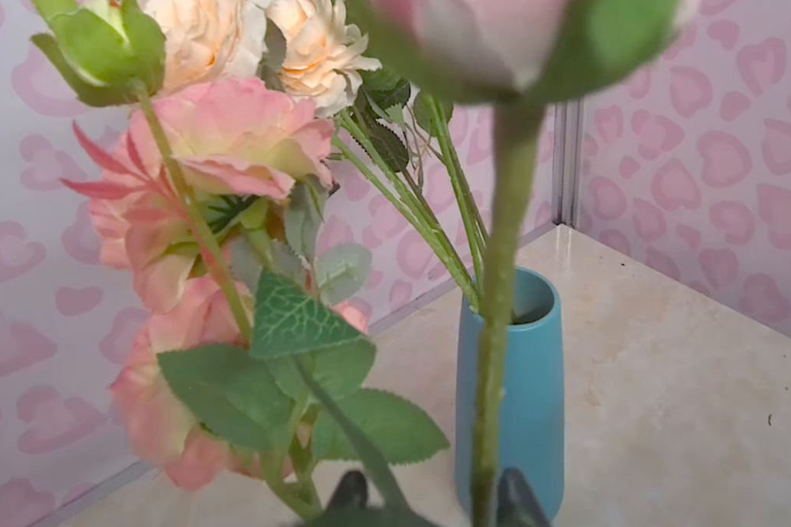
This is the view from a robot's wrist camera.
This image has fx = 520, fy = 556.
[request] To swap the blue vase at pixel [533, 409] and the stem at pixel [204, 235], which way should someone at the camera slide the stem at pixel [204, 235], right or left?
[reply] right
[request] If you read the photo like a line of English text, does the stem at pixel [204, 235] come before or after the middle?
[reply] before
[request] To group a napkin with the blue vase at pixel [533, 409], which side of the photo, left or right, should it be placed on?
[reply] right
